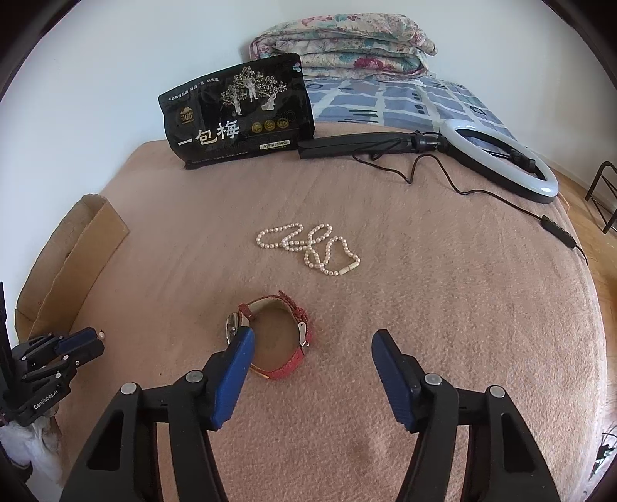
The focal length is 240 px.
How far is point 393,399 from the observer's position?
0.253 ft

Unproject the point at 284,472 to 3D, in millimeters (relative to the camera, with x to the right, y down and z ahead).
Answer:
(-17, 131, 110)

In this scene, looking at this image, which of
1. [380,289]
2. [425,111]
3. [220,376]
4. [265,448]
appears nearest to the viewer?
[220,376]

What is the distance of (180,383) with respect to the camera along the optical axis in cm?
6.6

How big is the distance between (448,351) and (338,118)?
47.9 centimetres

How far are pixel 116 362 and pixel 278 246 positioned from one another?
0.21 m

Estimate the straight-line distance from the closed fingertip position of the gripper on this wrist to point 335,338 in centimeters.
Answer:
4.0

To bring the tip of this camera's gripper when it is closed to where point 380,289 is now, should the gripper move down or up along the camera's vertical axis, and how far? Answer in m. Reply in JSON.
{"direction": "up", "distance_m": 0.020}

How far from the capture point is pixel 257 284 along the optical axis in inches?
7.75

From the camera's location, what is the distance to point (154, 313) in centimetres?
19.1

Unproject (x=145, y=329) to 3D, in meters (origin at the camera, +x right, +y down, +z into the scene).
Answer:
(-0.157, 0.058, 0.182)

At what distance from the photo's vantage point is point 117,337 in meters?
0.18

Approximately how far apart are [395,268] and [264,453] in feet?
0.57

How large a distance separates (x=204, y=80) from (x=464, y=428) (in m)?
0.48

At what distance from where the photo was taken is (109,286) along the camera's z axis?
0.22 m

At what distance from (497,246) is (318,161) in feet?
0.81

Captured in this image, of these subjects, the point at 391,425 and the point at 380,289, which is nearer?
the point at 391,425

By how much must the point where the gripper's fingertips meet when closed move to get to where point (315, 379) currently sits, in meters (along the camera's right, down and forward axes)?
(0.002, 0.038, 0.018)

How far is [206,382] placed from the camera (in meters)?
0.07

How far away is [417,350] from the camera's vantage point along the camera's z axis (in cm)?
14.8

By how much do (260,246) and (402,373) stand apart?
17.7 centimetres

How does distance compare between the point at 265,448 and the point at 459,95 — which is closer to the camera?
the point at 265,448

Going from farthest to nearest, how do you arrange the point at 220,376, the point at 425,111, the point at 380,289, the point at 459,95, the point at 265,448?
the point at 459,95 → the point at 425,111 → the point at 380,289 → the point at 265,448 → the point at 220,376

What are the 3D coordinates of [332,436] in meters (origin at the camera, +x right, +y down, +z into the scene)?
(0.014, 0.107, 0.123)

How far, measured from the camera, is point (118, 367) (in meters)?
0.16

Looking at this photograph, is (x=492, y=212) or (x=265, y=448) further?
(x=492, y=212)

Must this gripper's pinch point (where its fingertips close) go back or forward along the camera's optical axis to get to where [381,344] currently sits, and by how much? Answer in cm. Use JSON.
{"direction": "back", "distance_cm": 3.1}
